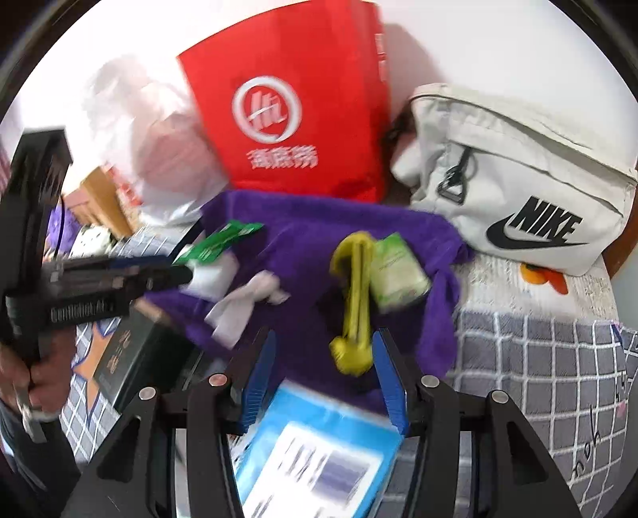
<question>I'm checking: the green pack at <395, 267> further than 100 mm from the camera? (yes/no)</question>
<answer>yes</answer>
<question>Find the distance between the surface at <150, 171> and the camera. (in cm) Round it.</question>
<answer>27 cm</answer>
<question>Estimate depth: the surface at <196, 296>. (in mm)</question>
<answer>265 mm</answer>
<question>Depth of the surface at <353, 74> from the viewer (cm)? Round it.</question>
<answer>17 cm</answer>
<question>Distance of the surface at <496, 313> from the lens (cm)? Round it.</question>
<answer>20 cm</answer>
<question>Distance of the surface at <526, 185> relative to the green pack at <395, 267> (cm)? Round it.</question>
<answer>16 cm</answer>
